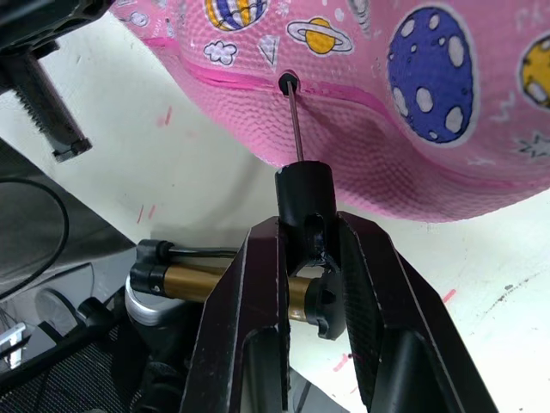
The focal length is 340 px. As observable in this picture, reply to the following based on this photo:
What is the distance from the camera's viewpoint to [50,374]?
53.7cm

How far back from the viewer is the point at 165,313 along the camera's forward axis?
0.41 meters

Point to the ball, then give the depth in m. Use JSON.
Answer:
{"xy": [430, 111], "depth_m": 0.067}

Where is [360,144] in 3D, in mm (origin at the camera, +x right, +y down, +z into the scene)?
(28, -19, 110)

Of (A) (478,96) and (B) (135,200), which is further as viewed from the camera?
(B) (135,200)

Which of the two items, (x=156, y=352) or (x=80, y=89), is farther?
(x=156, y=352)

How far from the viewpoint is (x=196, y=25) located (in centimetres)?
11.7

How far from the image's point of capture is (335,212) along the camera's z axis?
0.10m

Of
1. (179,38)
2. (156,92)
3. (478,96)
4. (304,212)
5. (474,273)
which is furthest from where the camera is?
(156,92)

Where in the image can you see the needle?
(294, 120)

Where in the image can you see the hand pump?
(214, 284)

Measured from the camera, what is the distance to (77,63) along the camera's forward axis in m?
0.28

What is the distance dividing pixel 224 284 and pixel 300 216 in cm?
3.3

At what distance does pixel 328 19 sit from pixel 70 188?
33.3 centimetres

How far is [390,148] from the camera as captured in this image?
0.337 ft

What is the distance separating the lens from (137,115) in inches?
10.76

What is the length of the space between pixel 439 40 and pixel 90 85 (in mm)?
301

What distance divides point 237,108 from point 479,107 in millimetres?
85

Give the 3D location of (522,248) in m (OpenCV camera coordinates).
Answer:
(0.136, 0.024, 0.183)

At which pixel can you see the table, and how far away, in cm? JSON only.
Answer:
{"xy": [171, 171], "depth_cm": 27.6}

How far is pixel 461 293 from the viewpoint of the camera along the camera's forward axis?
0.20m
